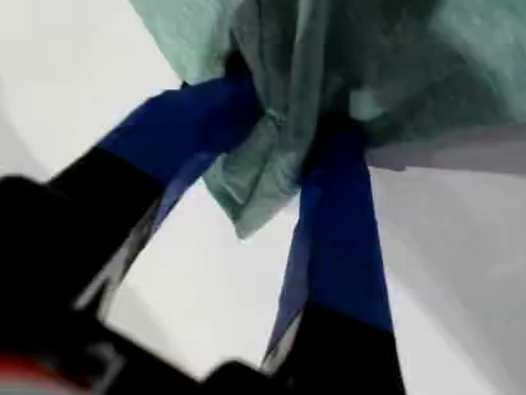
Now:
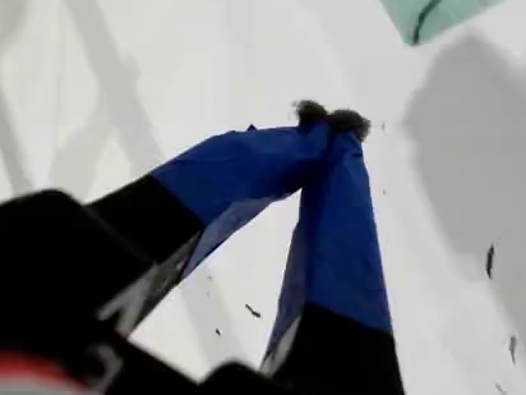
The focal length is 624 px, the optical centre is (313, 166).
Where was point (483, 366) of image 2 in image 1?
out of view
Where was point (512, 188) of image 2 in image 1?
out of view
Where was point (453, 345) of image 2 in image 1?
out of view
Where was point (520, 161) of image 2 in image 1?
out of view
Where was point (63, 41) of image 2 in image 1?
out of view
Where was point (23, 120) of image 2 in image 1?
out of view
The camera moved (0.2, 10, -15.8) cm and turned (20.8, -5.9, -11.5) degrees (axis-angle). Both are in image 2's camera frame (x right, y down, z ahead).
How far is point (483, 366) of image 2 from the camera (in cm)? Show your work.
In image 1: out of view, so can't triangulate
Depth by eye: about 24.6 cm
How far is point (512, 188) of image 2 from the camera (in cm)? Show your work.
In image 1: out of view, so can't triangulate
Depth by eye: about 22.8 cm
